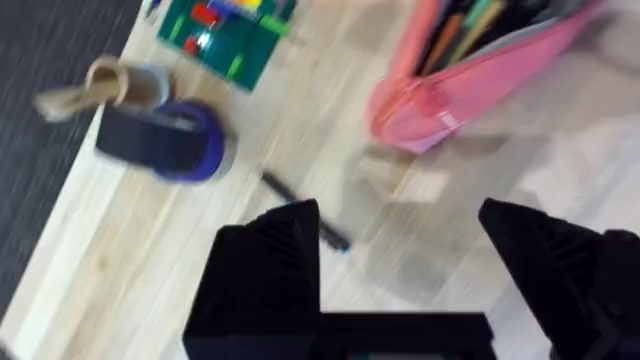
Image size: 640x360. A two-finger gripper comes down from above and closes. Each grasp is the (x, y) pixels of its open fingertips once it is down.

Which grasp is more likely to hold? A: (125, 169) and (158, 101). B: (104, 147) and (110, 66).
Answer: A

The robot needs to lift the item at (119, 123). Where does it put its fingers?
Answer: [[145, 178], [153, 99]]

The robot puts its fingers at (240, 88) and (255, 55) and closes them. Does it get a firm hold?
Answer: No

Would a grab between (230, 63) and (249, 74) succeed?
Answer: Yes

